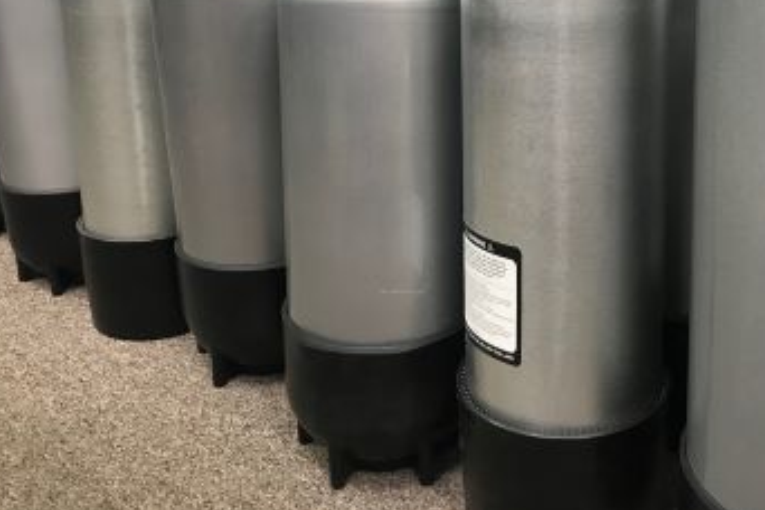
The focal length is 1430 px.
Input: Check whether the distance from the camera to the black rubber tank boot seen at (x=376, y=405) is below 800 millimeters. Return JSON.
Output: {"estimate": false}
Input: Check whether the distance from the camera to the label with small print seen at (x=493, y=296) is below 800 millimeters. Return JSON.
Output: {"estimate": false}
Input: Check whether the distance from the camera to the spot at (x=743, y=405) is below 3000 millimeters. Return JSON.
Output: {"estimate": true}
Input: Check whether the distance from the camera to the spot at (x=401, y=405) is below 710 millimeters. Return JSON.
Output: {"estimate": false}
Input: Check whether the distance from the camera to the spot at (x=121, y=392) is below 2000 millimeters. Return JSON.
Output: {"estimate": true}
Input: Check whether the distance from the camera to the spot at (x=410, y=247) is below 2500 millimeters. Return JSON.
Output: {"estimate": true}
